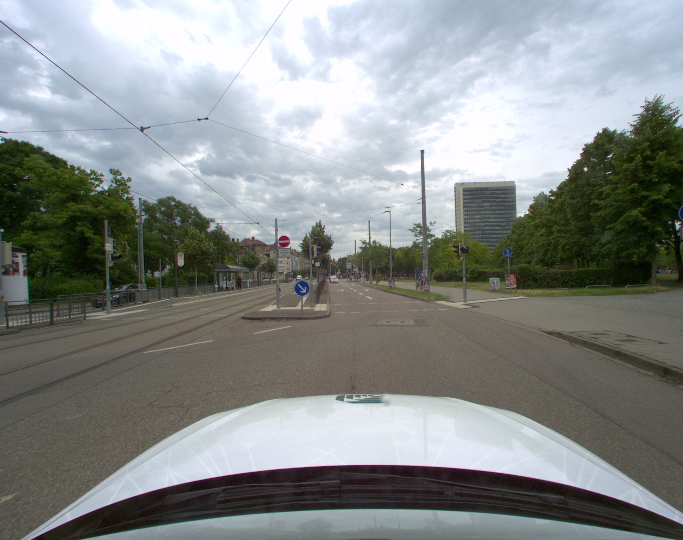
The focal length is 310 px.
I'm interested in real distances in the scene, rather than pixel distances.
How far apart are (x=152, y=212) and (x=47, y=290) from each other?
23433mm

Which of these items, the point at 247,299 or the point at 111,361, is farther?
the point at 247,299

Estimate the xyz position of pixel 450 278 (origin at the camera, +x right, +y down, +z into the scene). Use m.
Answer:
(17.75, 1.32, 49.17)

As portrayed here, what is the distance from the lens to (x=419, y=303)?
16.7 metres

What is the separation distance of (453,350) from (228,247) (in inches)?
2046

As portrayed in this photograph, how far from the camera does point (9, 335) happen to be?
32.6ft

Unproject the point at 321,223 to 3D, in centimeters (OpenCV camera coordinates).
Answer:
(-182, -429, 2954)

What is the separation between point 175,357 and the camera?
6.27 meters

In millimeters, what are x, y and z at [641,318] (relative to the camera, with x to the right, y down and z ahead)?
(8326, 1322, 8151)

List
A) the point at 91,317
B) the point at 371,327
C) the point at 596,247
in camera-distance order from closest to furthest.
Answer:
1. the point at 371,327
2. the point at 91,317
3. the point at 596,247

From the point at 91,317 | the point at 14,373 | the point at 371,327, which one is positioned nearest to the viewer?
the point at 14,373

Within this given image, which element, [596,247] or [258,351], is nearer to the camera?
[258,351]

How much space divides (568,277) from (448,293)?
9.52 metres

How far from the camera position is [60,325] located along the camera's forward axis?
11.8 meters

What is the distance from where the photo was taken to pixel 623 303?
11.5 metres

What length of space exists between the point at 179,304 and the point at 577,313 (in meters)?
21.0

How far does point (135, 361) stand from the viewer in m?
6.13

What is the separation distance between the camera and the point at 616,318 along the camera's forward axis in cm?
846

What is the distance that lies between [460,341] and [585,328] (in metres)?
3.33

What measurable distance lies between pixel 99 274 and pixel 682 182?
148 ft

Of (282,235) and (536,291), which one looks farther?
(536,291)

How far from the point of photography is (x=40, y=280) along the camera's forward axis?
25.8 metres

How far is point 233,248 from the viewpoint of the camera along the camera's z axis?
6456 cm
